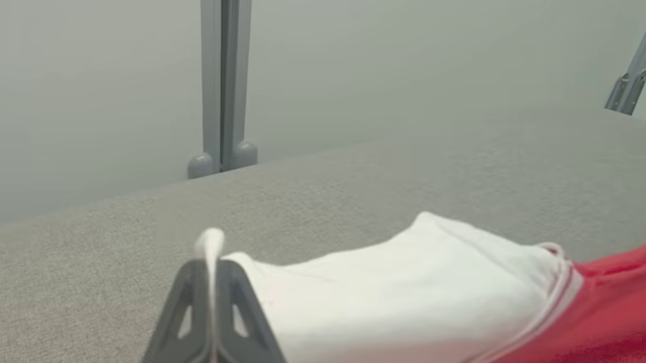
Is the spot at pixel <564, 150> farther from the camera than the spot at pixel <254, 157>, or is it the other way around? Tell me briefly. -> Probably the spot at pixel <254, 157>.
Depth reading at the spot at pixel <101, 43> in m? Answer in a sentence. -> The spot at pixel <101, 43> sits about 0.517 m away.
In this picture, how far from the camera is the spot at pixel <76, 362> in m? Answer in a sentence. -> It's roughly 0.219 m from the lens.
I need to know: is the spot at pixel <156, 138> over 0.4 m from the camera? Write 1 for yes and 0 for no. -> 1
